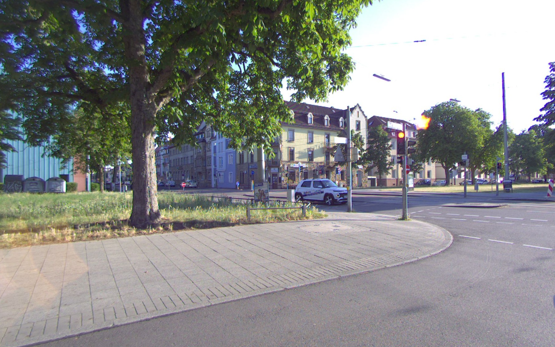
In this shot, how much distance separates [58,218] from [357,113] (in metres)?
64.5

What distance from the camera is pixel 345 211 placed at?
12916 millimetres

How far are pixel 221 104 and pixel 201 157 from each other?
6937 cm

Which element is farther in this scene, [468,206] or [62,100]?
[468,206]

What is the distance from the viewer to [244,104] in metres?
11.9

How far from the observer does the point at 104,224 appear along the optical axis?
7.24m

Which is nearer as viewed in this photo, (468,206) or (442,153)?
(468,206)

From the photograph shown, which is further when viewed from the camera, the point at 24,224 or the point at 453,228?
the point at 453,228

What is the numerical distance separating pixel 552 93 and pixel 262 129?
34741mm

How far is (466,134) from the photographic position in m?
55.6

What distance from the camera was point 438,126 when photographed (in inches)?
2421

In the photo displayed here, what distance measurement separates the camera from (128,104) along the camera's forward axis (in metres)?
7.61

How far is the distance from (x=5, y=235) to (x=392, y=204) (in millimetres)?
15604

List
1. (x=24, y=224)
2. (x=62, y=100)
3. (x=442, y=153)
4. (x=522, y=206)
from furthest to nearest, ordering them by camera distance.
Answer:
(x=442, y=153), (x=522, y=206), (x=62, y=100), (x=24, y=224)

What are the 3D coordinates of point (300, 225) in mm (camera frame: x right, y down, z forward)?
(598, 1339, 8116)

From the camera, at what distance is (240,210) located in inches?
433

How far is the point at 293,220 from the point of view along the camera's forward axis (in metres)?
9.11

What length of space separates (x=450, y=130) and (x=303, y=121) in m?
30.6

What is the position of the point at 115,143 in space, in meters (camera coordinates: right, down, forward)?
(-6.65, -1.19, 12.39)

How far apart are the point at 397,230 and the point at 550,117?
33.5 m

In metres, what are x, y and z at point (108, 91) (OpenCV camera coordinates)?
(-4.67, -2.18, 8.35)

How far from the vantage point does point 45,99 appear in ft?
34.8

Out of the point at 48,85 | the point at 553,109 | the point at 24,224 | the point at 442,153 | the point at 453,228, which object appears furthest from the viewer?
the point at 442,153
